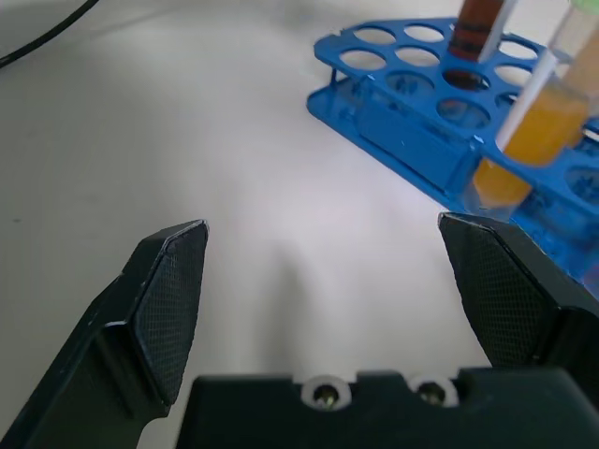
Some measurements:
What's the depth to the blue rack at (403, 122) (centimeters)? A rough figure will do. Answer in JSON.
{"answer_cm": 20}
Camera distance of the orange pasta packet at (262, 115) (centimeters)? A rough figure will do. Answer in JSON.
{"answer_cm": null}
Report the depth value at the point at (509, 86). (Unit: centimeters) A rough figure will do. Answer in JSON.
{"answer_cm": 21}
